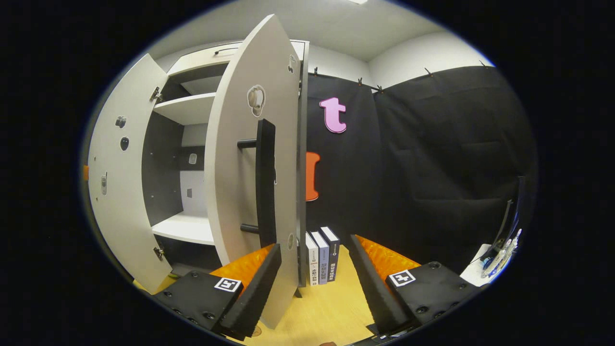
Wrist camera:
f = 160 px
**Question:** The spot at column 350, row 101 and the spot at column 370, row 268: which is further from the camera?
**Answer:** spot at column 350, row 101

**Question:** Compute the depth of the spot at column 350, row 98 in camera coordinates. Give it in centimeters.
**Answer:** 101.1

**Question:** What margin of depth does the spot at column 345, row 71 have over the spot at column 322, row 177 (centimeters)?
**Answer:** 25.4

